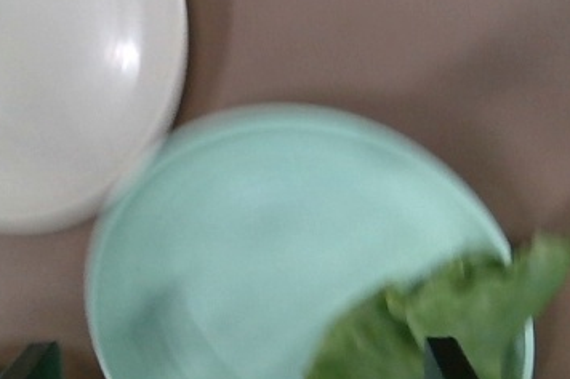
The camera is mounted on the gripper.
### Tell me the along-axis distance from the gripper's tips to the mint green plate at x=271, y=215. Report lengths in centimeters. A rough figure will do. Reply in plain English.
Along where the gripper points, the separation between its tips and the mint green plate is 13 cm.

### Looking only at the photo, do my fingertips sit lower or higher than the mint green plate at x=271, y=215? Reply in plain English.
In the photo, the fingertips appear lower than the mint green plate at x=271, y=215.

